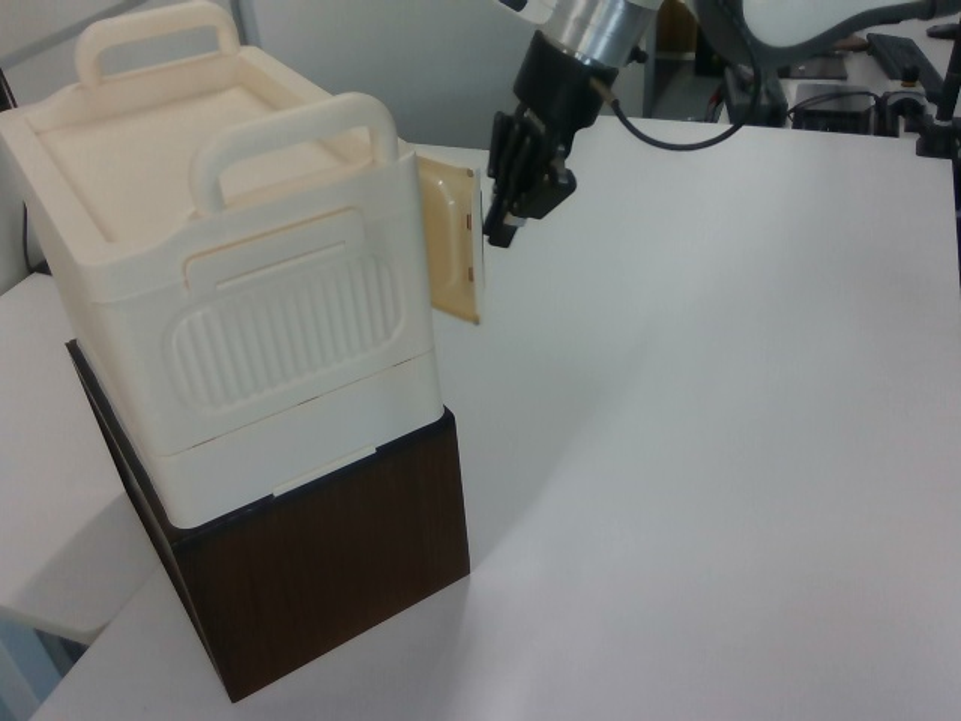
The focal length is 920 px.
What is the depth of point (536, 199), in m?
0.76
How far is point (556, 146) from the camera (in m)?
0.74
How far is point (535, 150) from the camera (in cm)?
76.1
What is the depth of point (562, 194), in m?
0.75
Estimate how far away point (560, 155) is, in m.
0.75
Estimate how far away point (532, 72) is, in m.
0.73
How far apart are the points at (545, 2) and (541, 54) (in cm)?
3.9
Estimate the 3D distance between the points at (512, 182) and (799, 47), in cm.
25.3
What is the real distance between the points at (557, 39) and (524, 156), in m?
0.10
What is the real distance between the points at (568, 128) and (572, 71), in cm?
4.6
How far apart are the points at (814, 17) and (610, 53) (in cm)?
15.5
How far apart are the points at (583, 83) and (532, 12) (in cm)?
6.6
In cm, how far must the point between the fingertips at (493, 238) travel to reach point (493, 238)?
1.7
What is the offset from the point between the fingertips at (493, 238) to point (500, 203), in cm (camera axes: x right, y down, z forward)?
0.7, -2.9, -1.1
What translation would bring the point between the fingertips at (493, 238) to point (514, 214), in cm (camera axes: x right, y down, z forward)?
1.8, -1.6, -3.7
